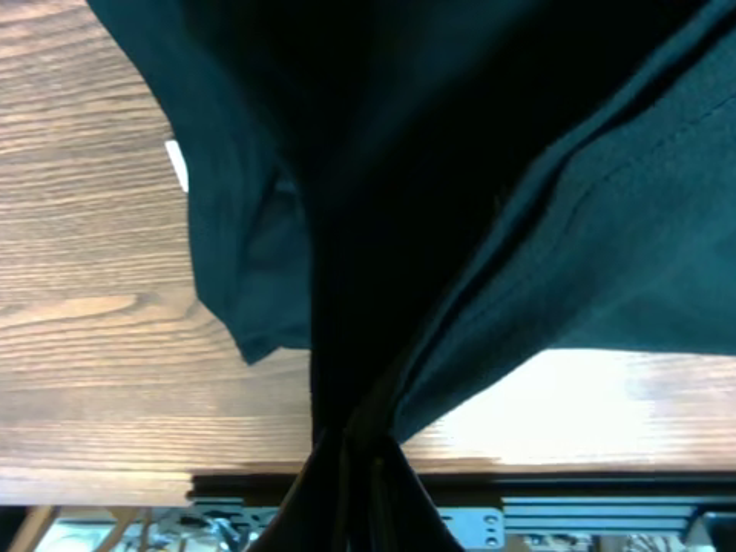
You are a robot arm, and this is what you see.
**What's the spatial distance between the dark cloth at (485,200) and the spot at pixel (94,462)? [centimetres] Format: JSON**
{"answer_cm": 41.2}

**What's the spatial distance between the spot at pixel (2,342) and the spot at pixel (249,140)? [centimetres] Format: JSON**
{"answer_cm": 25.0}

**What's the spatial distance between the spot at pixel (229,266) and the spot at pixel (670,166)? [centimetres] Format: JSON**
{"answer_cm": 19.5}

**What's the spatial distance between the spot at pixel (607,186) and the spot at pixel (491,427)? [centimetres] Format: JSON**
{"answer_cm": 19.5}

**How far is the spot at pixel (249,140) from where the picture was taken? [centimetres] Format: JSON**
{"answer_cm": 20.0}

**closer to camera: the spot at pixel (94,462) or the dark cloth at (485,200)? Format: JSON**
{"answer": "dark cloth at (485,200)"}

